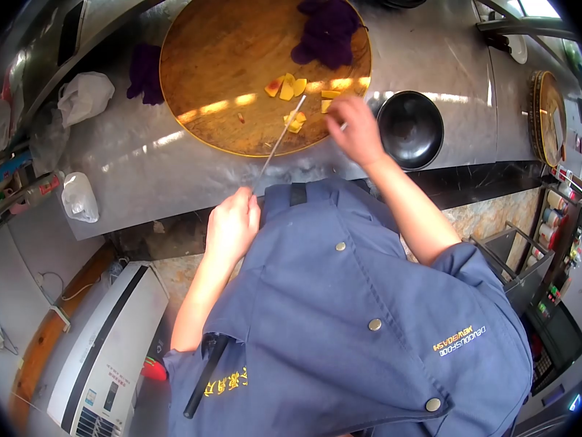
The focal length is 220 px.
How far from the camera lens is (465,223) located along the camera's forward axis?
1.647 metres

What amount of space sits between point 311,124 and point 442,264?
1.215 ft

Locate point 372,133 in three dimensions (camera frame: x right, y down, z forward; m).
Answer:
(0.142, -0.148, 0.353)

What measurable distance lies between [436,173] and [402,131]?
1.214m

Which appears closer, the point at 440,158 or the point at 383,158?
the point at 383,158

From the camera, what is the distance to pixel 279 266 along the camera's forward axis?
293mm

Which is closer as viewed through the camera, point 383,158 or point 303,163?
point 383,158

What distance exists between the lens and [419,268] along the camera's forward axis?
21.2cm

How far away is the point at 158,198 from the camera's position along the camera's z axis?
0.595m

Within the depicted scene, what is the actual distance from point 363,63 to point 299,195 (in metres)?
0.331

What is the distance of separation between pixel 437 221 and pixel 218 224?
1.191 ft

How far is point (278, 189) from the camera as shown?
0.490 meters

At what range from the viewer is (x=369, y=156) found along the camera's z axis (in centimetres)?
36.1

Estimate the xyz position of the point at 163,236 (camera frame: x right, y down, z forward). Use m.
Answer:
(-1.057, 0.145, 1.635)

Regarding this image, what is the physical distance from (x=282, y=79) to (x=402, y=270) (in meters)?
0.417

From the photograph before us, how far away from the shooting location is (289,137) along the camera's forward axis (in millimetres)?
454

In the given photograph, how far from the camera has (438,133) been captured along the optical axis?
0.484m

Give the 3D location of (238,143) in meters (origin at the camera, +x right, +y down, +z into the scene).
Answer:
(-0.115, -0.164, 0.463)

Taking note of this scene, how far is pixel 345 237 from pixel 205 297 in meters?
0.238

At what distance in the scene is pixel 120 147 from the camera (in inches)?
20.37
